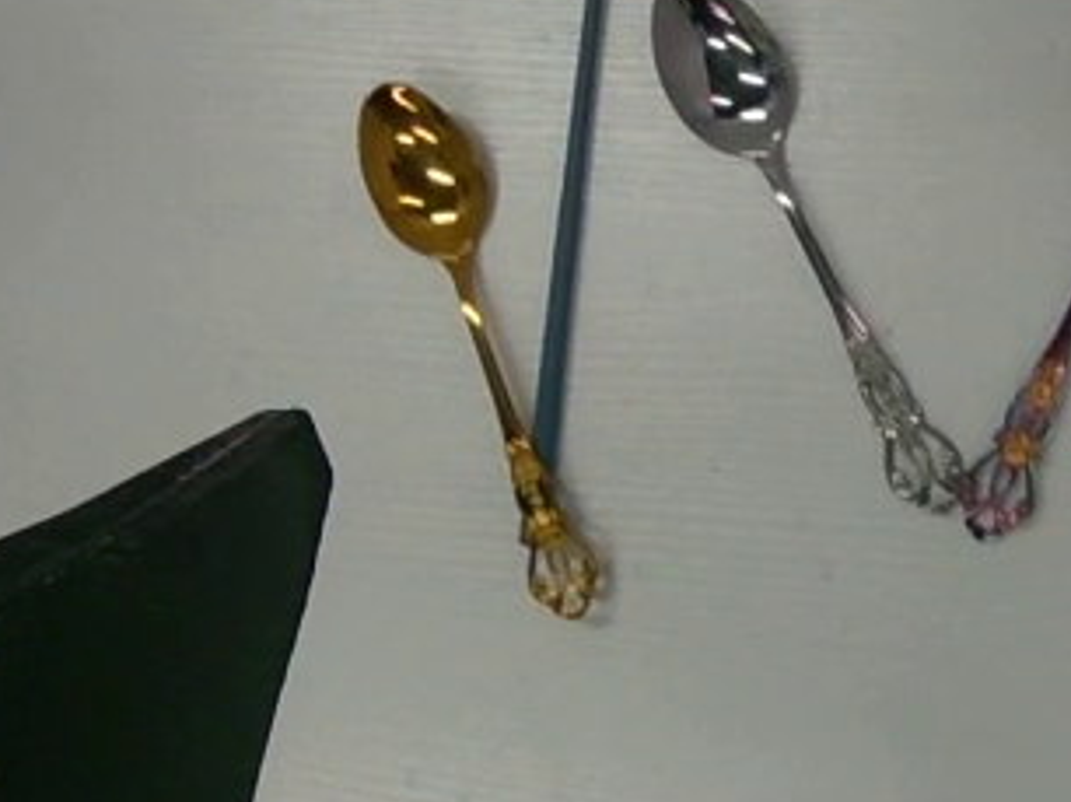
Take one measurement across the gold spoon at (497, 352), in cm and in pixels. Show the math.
Real size ≈ 15.7 cm
Edges: (388, 85), (596, 595)
Apparent size = √((596 - 388)² + (595 - 85)²) = 551 px
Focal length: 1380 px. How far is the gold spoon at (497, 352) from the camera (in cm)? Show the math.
Distance = focal length · real size / apparent size = 1380 · 15.7 / 551 = 39.3 cm
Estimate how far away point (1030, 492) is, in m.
0.366
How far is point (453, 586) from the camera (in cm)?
40.2
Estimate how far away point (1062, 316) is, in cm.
37.1
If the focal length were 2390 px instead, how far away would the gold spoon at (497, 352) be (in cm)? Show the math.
Distance = focal length · real size / apparent size = 2390 · 15.7 / 551 = 68.1 cm
